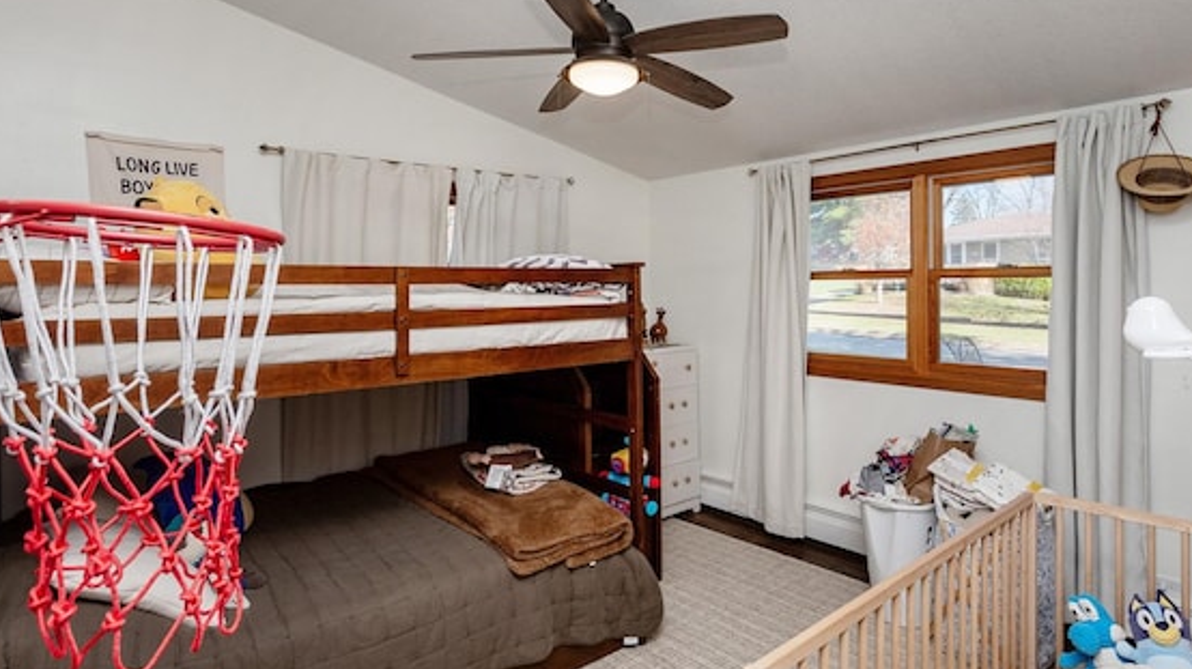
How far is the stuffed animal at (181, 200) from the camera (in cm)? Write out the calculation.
Opposite edges: (135, 200), (228, 213)
Actual size ≈ 30.2 cm
Size in the image = sqrt((228 - 135)^2 + (213 - 200)^2) = 94 px
Focal length ≈ 670 px
Distance from the camera = focal length * actual size / size in the image = 670 * 30.2 / 94 = 215.3 cm
